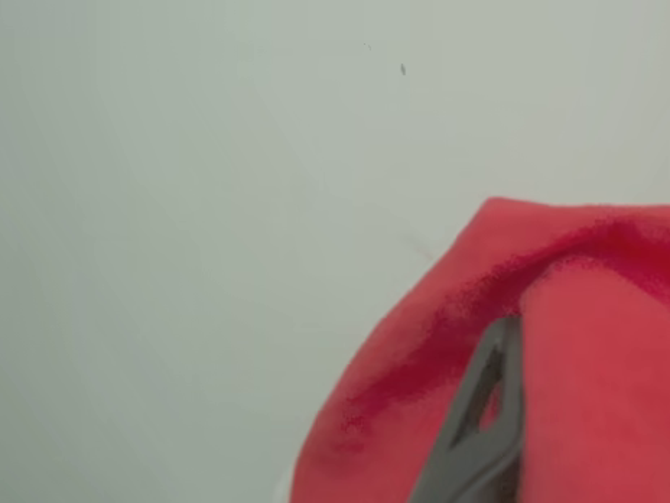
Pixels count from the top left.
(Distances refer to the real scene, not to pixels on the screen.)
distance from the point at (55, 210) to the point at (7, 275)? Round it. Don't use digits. Eight centimetres.
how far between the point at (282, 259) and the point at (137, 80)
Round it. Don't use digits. Nineteen centimetres.
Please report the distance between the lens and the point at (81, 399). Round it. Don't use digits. Seventy-six centimetres.
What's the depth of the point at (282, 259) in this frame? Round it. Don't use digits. Sixty-seven centimetres.
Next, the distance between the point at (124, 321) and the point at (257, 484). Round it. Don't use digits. Twenty centimetres.
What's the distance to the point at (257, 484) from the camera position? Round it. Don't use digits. Seventy-five centimetres.
